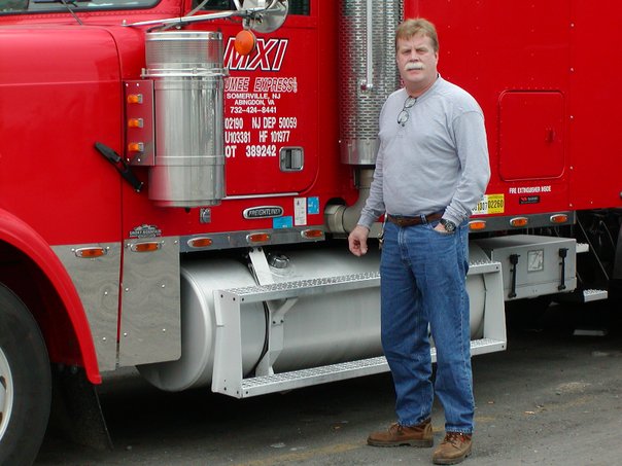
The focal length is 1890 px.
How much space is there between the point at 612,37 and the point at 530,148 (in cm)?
124

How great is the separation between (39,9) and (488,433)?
10.2 ft

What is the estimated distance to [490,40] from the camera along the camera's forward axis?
10.5 meters

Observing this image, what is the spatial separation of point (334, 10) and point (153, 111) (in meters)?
1.73

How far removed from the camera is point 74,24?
29.1 feet

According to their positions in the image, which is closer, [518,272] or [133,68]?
[133,68]

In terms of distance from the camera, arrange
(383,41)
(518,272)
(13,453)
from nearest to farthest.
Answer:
(13,453)
(383,41)
(518,272)

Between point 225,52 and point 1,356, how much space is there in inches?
76.3

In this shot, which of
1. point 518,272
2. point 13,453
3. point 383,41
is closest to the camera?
point 13,453

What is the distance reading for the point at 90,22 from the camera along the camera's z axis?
8.85m

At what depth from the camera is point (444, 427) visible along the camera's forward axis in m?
9.78

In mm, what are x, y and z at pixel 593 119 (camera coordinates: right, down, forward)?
(1721, -689, 11489)

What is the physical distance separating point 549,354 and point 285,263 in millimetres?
3903

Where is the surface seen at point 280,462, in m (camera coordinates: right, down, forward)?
(-0.14, 1.08, 8.89)

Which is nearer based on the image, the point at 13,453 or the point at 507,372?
the point at 13,453

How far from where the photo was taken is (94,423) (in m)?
8.64

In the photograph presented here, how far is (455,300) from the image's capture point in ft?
28.6

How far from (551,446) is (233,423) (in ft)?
5.87

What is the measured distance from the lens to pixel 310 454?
29.9 ft

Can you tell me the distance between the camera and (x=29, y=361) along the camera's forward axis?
26.1 feet

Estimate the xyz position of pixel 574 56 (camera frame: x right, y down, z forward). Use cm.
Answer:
(157, -106, 1126)

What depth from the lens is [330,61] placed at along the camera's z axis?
966cm

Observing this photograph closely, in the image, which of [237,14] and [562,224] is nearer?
[237,14]
